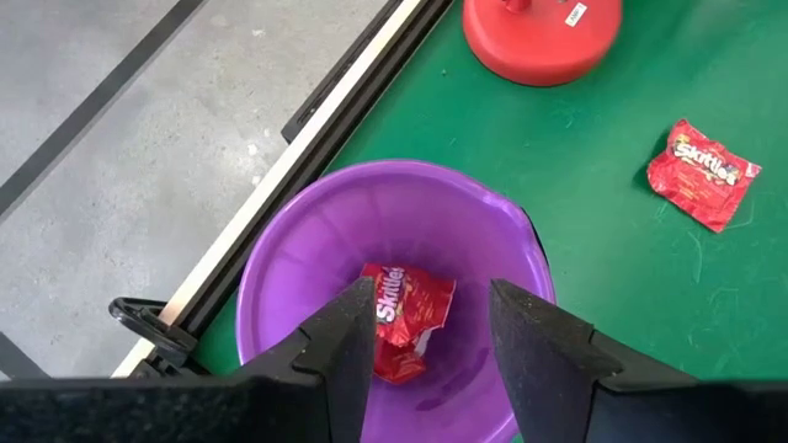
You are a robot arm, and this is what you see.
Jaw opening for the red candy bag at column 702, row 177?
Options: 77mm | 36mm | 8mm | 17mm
77mm
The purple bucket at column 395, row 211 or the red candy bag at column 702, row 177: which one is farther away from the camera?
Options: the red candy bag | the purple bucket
the red candy bag
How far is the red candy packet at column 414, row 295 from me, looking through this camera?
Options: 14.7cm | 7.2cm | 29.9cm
29.9cm
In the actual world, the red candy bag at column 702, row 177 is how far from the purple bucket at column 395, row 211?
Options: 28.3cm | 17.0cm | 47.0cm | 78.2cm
28.3cm
